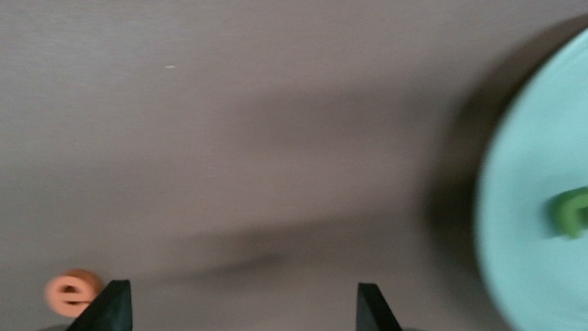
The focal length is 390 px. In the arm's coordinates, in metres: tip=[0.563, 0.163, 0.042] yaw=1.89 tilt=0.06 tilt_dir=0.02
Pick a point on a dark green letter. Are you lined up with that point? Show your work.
Dark green letter: pixel (570, 213)
Spot straight below the gripper: (253, 246)
Error right in the image ~ 0.163 m
Error up in the image ~ 0.021 m
Image right, in the arm's axes = (cos(yaw), sin(yaw)) = (cos(1.89), sin(1.89)) = (-0.314, 0.949)
Image up, in the arm's axes = (-sin(yaw), cos(yaw)) = (-0.949, -0.314)
Move = error right * image right + error up * image up = 0.163 * (-0.314, 0.949) + 0.021 * (-0.949, -0.314) = (-0.071, 0.148) m
Target = tip + move = (0.563, 0.163) + (-0.071, 0.148) = (0.492, 0.311) m
Length of the move = sqrt((-0.071)**2 + 0.148**2) = 0.164 m
Lined up (within 0.02 m)? 0.164 >= 0.02, so no
